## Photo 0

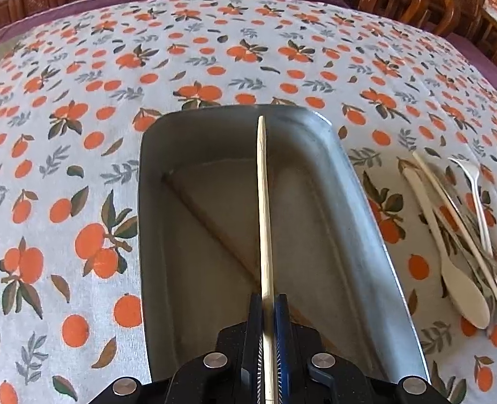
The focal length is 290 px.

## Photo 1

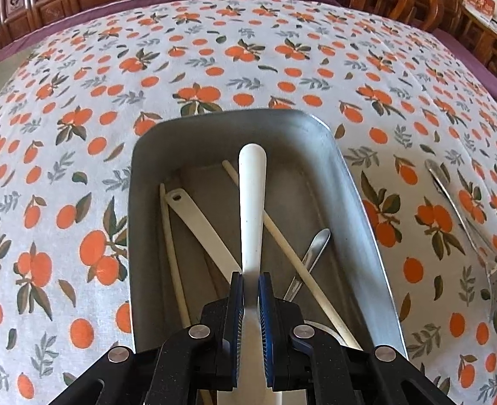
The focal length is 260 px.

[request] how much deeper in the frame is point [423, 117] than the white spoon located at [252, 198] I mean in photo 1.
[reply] Just about 132 mm.
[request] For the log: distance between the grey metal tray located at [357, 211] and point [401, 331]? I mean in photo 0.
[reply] Roughly 73 mm.
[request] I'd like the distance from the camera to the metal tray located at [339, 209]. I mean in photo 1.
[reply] I'd estimate 160 mm.
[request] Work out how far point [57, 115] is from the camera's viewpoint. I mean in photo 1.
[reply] It's about 237 mm away.
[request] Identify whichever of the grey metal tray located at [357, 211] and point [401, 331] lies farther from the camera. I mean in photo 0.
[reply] The grey metal tray located at [357, 211], by depth.
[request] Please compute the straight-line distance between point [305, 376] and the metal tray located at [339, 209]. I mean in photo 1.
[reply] 116 mm
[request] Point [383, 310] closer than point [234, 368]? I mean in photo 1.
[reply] Nope.
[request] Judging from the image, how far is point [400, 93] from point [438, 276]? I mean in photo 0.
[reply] Straight line: 251 mm.
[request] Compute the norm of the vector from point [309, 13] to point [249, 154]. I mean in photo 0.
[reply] Close to 407 mm.
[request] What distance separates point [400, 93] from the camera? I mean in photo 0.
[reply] Point [400, 93] sits about 330 mm away.
